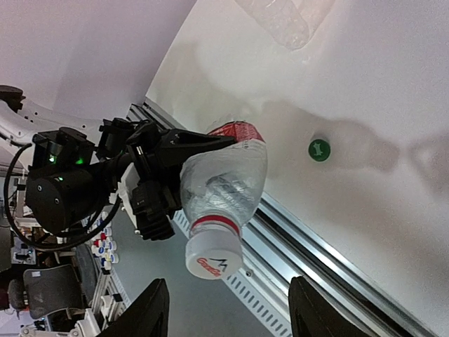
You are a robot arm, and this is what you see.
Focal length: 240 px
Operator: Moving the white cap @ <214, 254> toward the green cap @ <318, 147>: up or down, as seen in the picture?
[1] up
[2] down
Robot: [1]
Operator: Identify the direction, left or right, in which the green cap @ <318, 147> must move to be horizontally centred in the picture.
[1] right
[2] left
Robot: [2]
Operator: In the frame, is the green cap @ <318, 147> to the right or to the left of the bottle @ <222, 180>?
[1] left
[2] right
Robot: [2]
